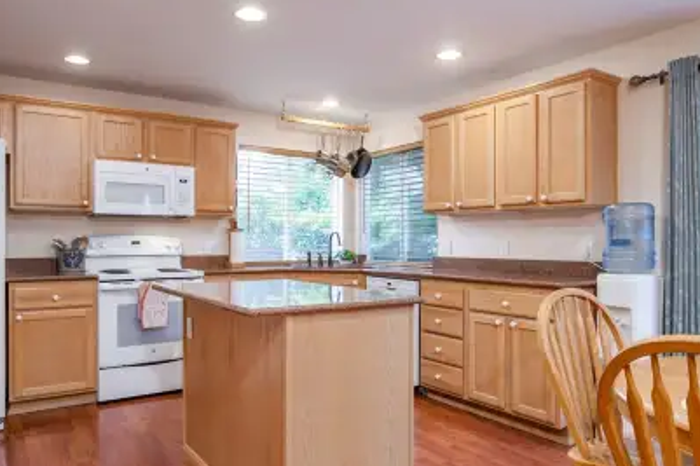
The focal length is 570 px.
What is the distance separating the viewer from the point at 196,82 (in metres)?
4.59

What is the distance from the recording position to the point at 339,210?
19.9ft

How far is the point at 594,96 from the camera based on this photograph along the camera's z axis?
3.49 metres

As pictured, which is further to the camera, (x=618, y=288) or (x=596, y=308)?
(x=618, y=288)

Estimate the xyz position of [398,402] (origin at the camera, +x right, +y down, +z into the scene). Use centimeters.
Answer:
(21, 72, 239)

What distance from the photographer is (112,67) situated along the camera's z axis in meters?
4.20

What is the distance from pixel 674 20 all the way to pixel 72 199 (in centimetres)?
422

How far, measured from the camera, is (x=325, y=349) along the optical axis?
7.18 feet

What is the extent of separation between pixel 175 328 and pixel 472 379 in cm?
223

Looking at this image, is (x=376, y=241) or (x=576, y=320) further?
(x=376, y=241)

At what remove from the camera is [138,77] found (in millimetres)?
4467

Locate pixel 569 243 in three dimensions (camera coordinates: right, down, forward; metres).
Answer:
(1.53, 0.07, 3.90)

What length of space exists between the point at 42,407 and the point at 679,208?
422 centimetres

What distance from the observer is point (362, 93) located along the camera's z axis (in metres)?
4.90

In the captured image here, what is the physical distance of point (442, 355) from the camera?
13.1 feet

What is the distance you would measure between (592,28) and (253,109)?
10.3 feet

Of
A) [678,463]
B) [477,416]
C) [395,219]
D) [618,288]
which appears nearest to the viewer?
[678,463]

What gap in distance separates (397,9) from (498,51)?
3.17ft

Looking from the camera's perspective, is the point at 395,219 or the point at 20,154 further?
the point at 395,219

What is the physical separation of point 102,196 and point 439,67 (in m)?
2.70

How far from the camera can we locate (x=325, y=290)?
8.75 ft

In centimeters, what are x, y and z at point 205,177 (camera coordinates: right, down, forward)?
(-123, -48, 494)

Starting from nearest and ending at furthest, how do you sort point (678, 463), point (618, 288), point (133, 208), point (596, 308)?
point (678, 463) < point (596, 308) < point (618, 288) < point (133, 208)
